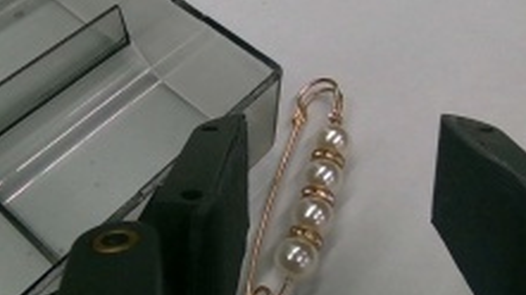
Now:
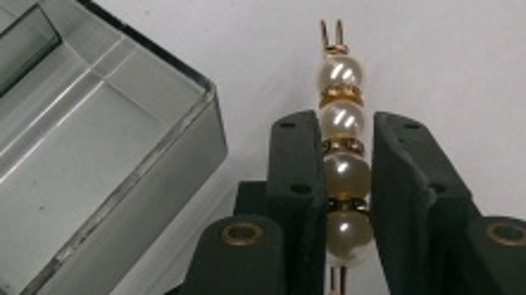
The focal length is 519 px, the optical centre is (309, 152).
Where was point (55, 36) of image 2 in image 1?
[124, 38]
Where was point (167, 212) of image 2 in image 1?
hidden
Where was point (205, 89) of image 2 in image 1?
[273, 70]
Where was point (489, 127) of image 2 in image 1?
hidden
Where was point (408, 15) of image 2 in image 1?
[430, 48]
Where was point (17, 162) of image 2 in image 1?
[76, 144]
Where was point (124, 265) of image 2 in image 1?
hidden
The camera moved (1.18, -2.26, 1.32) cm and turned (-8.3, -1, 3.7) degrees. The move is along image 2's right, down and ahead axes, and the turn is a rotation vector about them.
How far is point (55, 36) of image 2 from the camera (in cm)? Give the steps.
Same point in image 1: (124, 38)
Lens distortion: small
Corrected for the turn = (124, 38) rotated by (8.3, 1, -3.7) degrees = (117, -30)
Disparity in y = -30 - 36 = -66 px
Pixels from centre = -30 - 152 = -182 px
Depth = (focal length * move down - pixels from centre * move ahead) / disparity = (519 * (-2.26) - (-182) * 1.32) / (-66) = (-1172.94 - (-240.24)) / (-66) = -932.7 / (-66) = 14.1 cm
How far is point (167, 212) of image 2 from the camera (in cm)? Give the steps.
Same point in image 1: hidden, so can't triangulate
Estimated depth ≈ 12.1 cm
